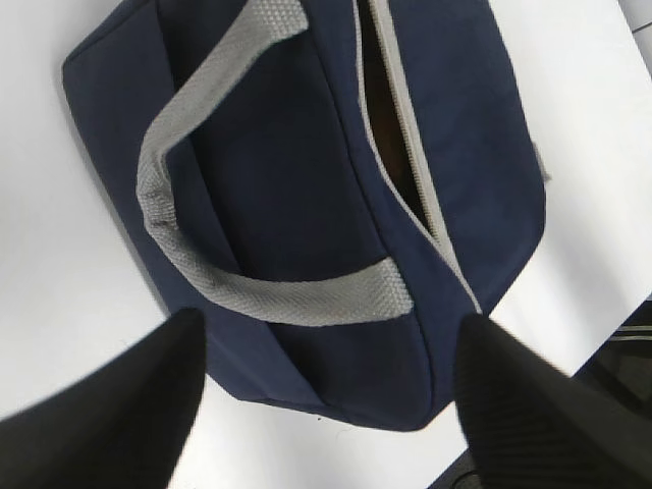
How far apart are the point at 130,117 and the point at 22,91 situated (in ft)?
0.448

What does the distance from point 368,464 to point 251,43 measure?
332 mm

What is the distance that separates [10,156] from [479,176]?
0.292m

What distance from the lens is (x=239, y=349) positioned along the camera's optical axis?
27.2cm

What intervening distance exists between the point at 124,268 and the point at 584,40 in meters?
0.535

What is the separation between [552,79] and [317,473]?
0.447 m

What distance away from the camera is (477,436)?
0.325 feet

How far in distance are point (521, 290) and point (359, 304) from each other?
0.339 metres

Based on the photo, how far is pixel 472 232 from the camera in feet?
0.740

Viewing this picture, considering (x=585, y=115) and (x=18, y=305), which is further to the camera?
(x=585, y=115)

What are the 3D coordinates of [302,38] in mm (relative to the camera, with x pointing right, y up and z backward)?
(-8, 61, -163)

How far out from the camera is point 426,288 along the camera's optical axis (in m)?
0.182

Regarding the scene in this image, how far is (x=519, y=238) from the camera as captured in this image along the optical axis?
239 mm

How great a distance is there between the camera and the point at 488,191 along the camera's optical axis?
0.769 feet

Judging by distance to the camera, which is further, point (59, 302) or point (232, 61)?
point (59, 302)

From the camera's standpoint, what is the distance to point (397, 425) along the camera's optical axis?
0.686 ft

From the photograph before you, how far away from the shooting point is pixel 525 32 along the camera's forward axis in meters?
0.529

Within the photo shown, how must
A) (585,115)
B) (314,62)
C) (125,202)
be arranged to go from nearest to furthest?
(314,62)
(125,202)
(585,115)

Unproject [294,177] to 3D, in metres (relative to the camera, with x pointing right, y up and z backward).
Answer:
(-0.012, 0.019, -0.192)

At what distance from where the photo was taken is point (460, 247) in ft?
0.725

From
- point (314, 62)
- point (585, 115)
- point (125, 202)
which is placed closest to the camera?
point (314, 62)

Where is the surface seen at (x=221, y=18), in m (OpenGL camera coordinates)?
(-0.040, 0.079, -0.191)

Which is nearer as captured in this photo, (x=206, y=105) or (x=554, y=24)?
(x=206, y=105)
